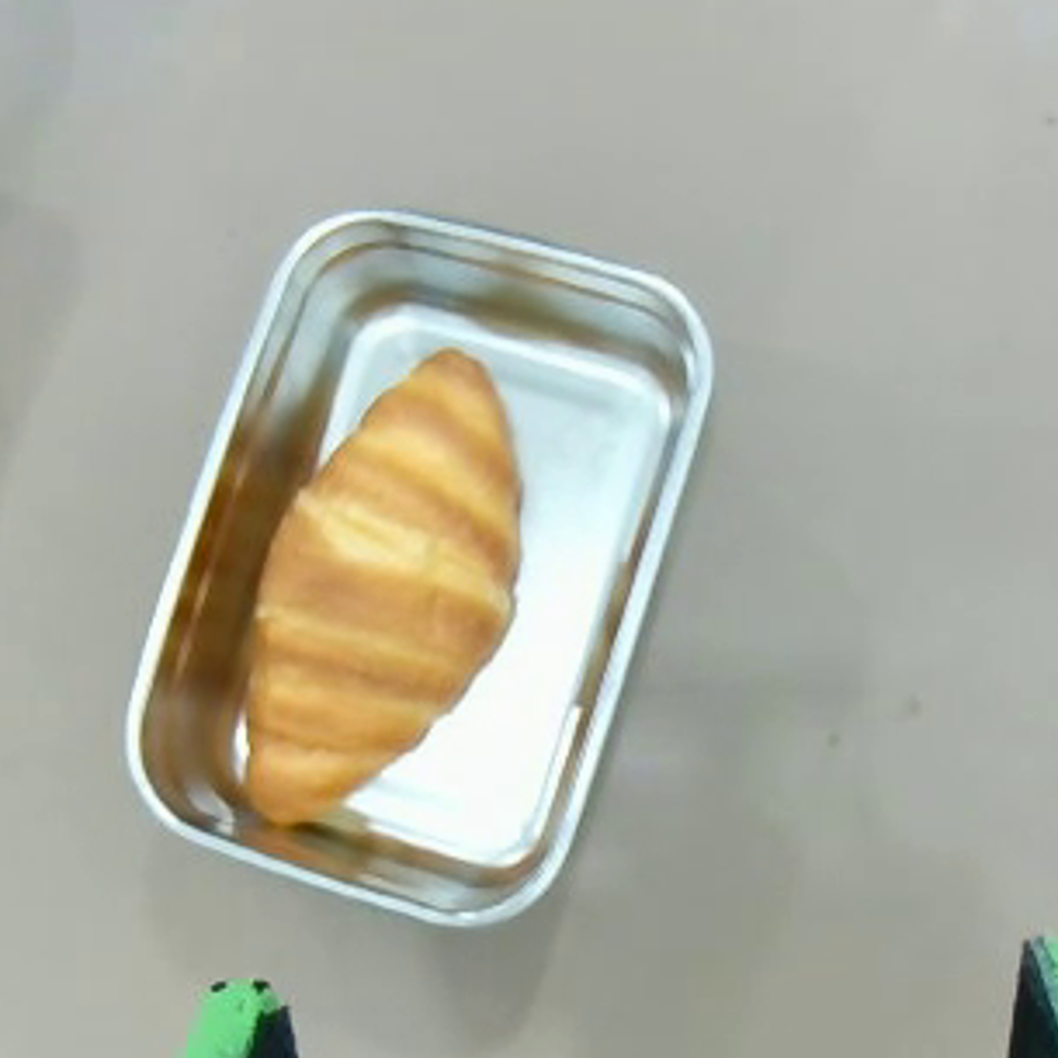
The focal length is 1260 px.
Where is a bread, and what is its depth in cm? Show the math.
Pixel: (390, 570)
Edges: (251, 751), (510, 438)
Size in the image = √((510 - 251)² + (751 - 438)²) = 406 px
Physical size ≈ 11.8 cm
Depth = focal length × physical size / size in the image = 1260 × 11.8 / 406 = 36.6 cm
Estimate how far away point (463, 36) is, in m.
0.392
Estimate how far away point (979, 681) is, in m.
0.379
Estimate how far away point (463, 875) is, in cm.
37.9
